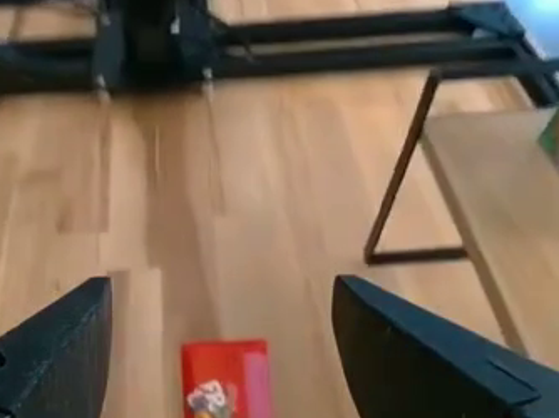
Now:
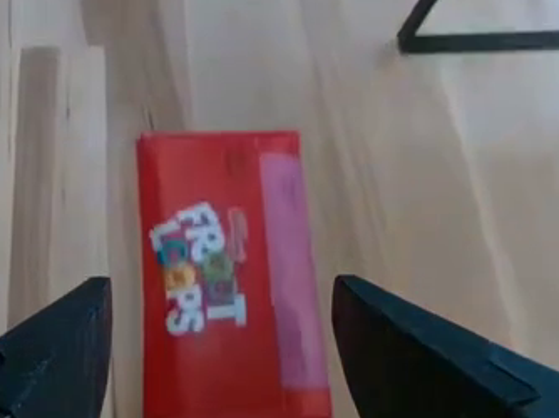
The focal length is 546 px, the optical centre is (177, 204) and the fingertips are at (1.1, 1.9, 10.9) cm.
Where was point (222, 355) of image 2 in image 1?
out of view
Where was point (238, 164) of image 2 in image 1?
[233, 360]
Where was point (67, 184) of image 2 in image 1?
[136, 364]
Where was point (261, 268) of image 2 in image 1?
[244, 415]
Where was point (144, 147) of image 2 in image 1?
[184, 350]
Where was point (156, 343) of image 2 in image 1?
out of view
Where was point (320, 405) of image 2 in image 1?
out of view
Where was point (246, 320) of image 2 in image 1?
out of view
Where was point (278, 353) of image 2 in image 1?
out of view
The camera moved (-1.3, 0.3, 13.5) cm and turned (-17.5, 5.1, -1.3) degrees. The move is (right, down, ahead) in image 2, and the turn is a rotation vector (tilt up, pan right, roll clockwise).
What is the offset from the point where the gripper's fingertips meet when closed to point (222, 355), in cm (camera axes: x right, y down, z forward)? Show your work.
Match in image 1: out of view, so can't triangulate
Depth by eye: about 11.3 cm
Right of the camera = (x - centre x) * depth / focal length = (222 - 177) * 11.3 / 546 = 0.9 cm
Down from the camera = (y - centre y) * depth / focal length = (355 - 204) * 11.3 / 546 = 3.1 cm
Offset = (right, down, depth) - fingertips = (0.9, 3.1, 11.3) - (1.1, 1.9, 10.9) = (-0.2, 1.2, 0.4) cm
Between the fingers? maybe
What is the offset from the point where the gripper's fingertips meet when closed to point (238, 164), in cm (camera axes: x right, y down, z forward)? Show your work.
Match in image 1: (233, 360)
Lens distortion: small
Corrected for the turn = (233, 360) rotated by (17.5, -5.1, 1.3) degrees = (181, 189)
Shift in x = 181 - 238 = -57 px
Pixels from centre = 181 - 177 = 4 px
Depth = (focal length * move right - pixels from centre * move ahead) / shift = (546 * (-1.3) - 4 * 13.5) / (-57) = (-709.8 - 54) / (-57) = -763.8 / (-57) = 13.4 cm
Right of the camera = (x - centre x) * depth / focal length = (238 - 177) * 13.4 / 546 = 1.5 cm
Down from the camera = (y - centre y) * depth / focal length = (164 - 204) * 13.4 / 546 = -1.0 cm
Offset = (right, down, depth) - fingertips = (1.5, -1.0, 13.4) - (1.1, 1.9, 10.9) = (0.4, -2.9, 2.5) cm
Between the fingers? no
